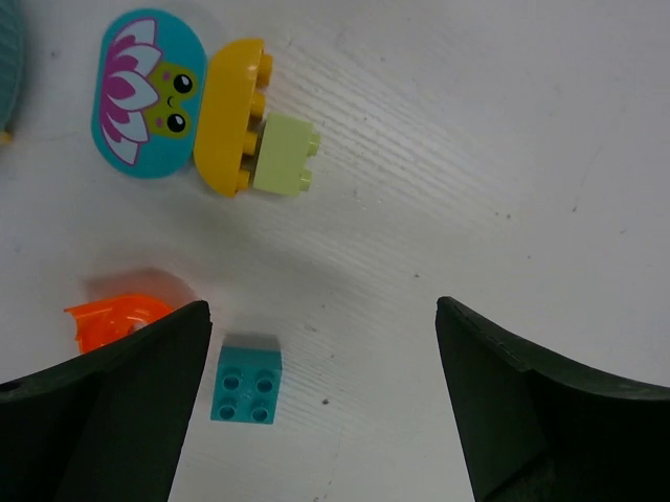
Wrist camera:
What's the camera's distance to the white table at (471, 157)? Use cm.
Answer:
The white table at (471, 157) sits about 21.6 centimetres away.
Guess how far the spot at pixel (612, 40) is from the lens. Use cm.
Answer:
Somewhere near 21.5 centimetres.
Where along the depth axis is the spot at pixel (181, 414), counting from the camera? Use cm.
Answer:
12.1 centimetres from the camera.
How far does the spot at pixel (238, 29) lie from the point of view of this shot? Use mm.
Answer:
185 millimetres from the camera.
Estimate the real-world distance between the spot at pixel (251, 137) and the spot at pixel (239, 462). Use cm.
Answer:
They're about 17.8 centimetres apart.
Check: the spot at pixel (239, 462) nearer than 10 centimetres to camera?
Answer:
Nope.
